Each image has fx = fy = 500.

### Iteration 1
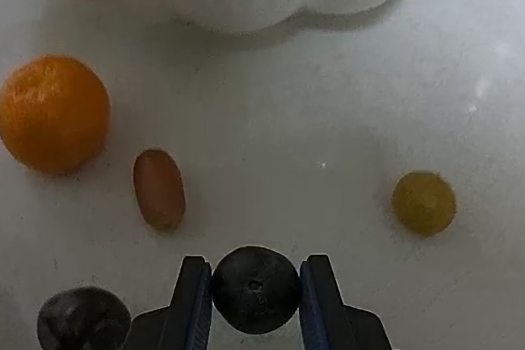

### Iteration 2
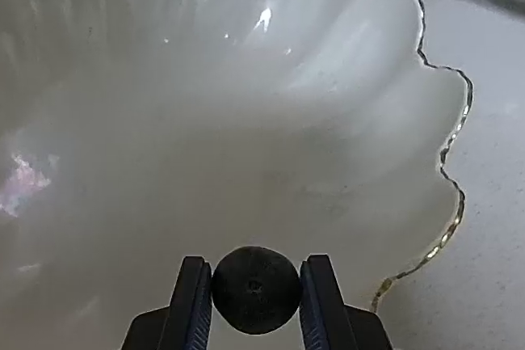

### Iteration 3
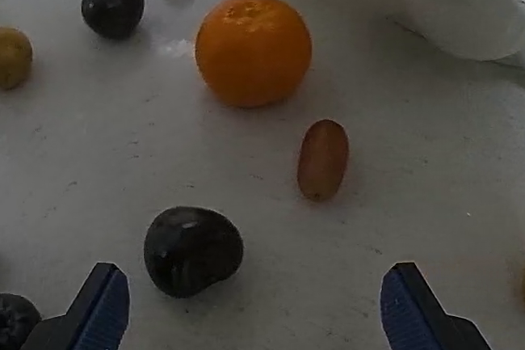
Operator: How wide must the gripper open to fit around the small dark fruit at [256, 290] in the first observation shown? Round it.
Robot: 2 centimeters.
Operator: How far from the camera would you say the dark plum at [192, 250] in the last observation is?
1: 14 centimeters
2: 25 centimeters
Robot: 1
